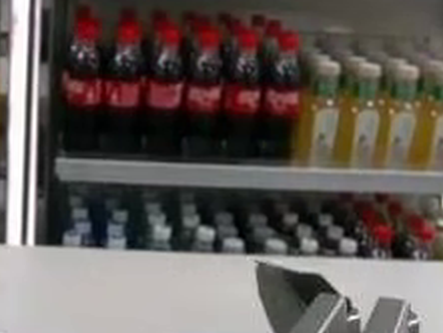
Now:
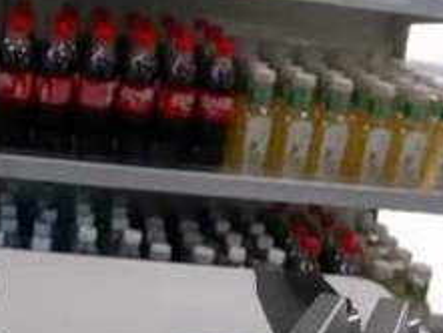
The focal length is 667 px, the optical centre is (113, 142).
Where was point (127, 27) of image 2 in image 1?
[189, 27]
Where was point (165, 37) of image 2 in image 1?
[225, 35]
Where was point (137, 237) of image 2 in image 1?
[210, 233]
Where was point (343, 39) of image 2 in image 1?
[402, 26]
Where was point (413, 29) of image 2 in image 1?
out of view
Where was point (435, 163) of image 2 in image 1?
out of view
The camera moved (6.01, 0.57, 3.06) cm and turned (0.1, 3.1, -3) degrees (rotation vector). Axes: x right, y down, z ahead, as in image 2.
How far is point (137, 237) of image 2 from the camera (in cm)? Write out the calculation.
Match in image 1: (210, 233)
Lens distortion: small
Without the rotation = (210, 233) rotated by (-0.1, -3.1, 3) degrees = (169, 238)
Shift in x = 169 - 137 = 32 px
Pixels from centre = 169 - 113 = 56 px
Depth = (focal length * move right - pixels from centre * move ahead) / shift = (667 * 6.01 - 56 * 3.06) / 32 = (4008.67 - 171.36) / 32 = 3837.31 / 32 = 119.9 cm
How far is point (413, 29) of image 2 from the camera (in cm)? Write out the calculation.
Match in image 1: out of view, so can't triangulate
Depth by eye: about 152.9 cm
